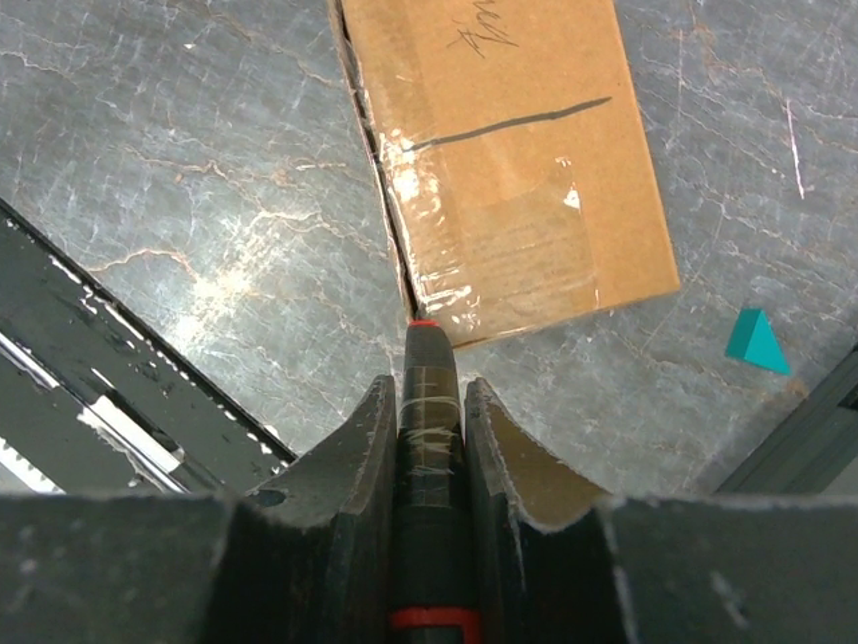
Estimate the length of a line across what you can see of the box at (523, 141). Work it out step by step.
Physical span ≈ 11.1 cm
Edge pixels: (378, 177), (638, 113)
Span in the image = sqrt((638 - 378)^2 + (177 - 113)^2) = 268 px
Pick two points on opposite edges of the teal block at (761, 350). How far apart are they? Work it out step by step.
Physical span ≈ 2.8 cm
Edge pixels: (756, 366), (770, 325)
Span in the image = sqrt((770 - 756)^2 + (366 - 325)^2) = 43 px
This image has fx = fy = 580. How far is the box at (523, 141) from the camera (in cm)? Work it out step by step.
Distance from the camera = focal length * physical span / span in the image = 580 * 11.1 / 268 = 24.0 cm
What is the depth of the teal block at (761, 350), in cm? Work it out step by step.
Distance from the camera = focal length * physical span / span in the image = 580 * 2.8 / 43 = 37.8 cm
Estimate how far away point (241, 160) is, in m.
0.39
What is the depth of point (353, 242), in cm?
39.5
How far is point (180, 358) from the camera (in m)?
0.39
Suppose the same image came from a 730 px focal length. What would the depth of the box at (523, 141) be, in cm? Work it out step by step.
Distance from the camera = focal length * physical span / span in the image = 730 * 11.1 / 268 = 30.2 cm
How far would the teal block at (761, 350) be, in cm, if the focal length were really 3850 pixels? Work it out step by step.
Distance from the camera = focal length * physical span / span in the image = 3850 * 2.8 / 43 = 250.7 cm
